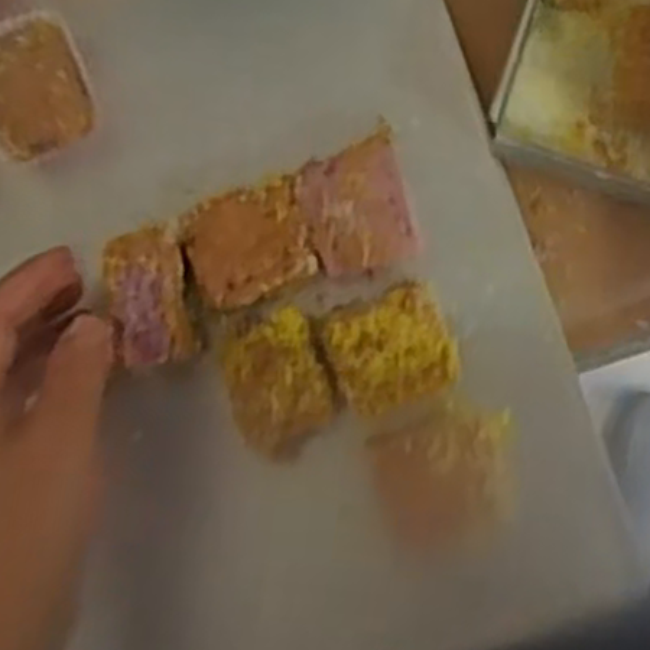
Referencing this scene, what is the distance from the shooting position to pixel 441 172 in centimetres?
43.1

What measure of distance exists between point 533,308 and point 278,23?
5.93 inches

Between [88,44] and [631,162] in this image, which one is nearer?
[631,162]

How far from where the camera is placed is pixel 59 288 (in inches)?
16.35

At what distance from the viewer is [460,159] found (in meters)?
0.428

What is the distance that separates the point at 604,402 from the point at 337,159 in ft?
2.887

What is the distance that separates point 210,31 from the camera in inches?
18.11

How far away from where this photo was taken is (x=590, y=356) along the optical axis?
42.6 cm

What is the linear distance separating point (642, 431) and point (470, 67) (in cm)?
82.0

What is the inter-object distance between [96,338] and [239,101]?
120 mm

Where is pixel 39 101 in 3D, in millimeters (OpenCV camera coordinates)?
(-103, -81, 426)

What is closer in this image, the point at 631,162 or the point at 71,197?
the point at 631,162

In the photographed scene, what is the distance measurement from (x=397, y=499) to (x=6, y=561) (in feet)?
0.429

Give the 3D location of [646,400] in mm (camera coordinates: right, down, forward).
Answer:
(333, 79, 1181)

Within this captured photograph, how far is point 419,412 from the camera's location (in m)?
0.428

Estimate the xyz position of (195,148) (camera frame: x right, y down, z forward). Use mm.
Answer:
(-50, -69, 453)

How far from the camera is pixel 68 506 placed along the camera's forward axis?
1.199 feet

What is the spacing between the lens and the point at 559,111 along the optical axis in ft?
1.377

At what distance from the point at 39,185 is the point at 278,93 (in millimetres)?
103

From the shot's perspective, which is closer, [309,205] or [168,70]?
[309,205]

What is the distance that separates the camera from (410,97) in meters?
0.435
